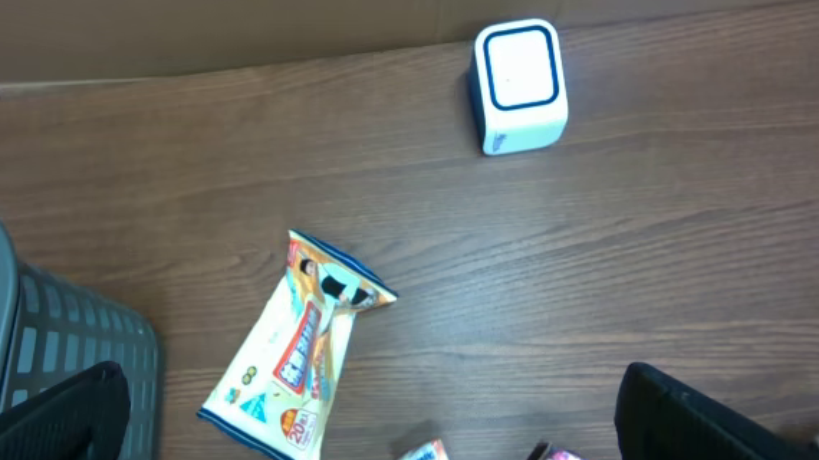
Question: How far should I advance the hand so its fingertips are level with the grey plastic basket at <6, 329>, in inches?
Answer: approximately 5.0 inches

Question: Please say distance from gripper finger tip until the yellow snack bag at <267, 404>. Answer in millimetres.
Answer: approximately 406 millimetres

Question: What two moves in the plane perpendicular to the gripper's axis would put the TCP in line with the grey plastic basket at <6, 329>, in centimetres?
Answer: 19.2 centimetres left, 8.8 centimetres down

